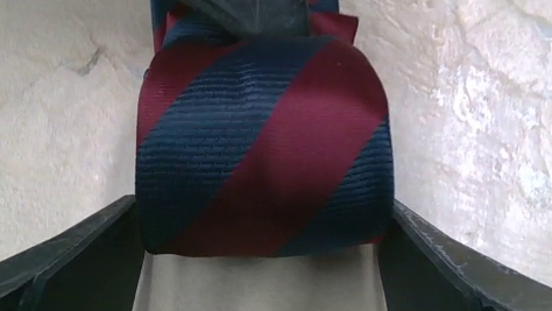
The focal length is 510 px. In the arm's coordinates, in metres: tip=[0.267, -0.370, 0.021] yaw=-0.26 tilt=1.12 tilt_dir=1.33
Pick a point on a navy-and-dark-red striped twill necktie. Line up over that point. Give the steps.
Navy-and-dark-red striped twill necktie: pixel (266, 181)
Going straight down, the gripper lands at: (259, 208)
Gap right in the picture ~ 0.005 m
Gap up in the picture ~ 0.002 m
Picture right, in the arm's axes = (cos(yaw), sin(yaw)) = (cos(-0.26), sin(-0.26)) = (0.966, -0.257)
Picture up, in the arm's axes = (-sin(yaw), cos(yaw)) = (0.257, 0.966)
Move = gap right * picture right + gap up * picture up = 0.005 * (0.966, -0.257) + 0.002 * (0.257, 0.966) = (0.005, 0.001) m
Goal = tip + move = (0.267, -0.370) + (0.005, 0.001) = (0.272, -0.369) m
Distance to move = sqrt(0.005**2 + 0.001**2) = 0.005 m
Lined up before the move (within 0.02 m)? 0.005 < 0.02, so yes
